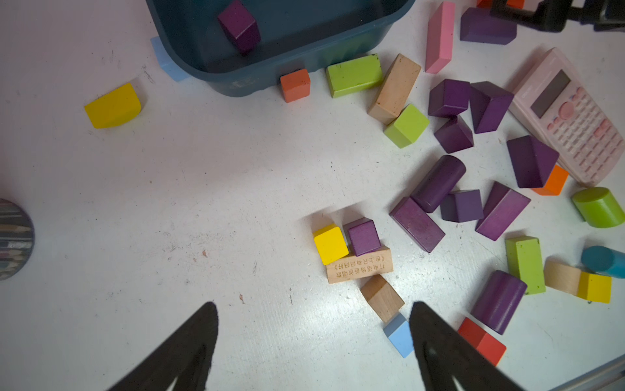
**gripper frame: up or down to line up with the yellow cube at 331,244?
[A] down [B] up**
A

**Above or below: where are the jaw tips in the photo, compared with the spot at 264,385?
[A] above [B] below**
A

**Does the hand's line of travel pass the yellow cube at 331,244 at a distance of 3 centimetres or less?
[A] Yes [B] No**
B

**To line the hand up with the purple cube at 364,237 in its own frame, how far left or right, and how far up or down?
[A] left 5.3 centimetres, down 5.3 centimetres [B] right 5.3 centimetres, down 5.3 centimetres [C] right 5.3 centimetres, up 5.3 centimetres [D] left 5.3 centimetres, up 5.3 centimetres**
B

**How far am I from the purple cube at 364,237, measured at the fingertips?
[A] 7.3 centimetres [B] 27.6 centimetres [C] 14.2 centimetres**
C

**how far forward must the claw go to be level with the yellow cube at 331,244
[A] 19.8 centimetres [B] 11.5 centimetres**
B

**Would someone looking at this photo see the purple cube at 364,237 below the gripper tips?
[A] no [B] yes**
A

